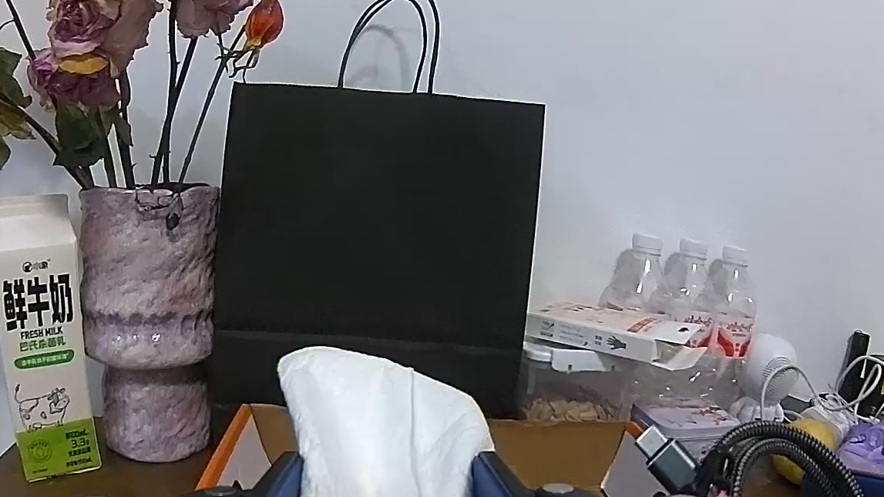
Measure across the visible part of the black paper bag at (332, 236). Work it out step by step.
True size ≈ 24.9 cm
Opposite edges: (218, 230), (532, 248)
Apparent size = √((532 − 218)² + (248 − 230)²) = 315 px
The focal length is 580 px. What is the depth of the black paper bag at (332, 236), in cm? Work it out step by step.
Distance = focal length × true size ÷ apparent size = 580 × 24.9 ÷ 315 = 45.8 cm
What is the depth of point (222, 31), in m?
0.351
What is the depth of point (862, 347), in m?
0.608
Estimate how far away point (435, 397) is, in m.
0.174
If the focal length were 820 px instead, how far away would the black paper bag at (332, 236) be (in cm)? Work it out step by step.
Distance = focal length × true size ÷ apparent size = 820 × 24.9 ÷ 315 = 64.8 cm
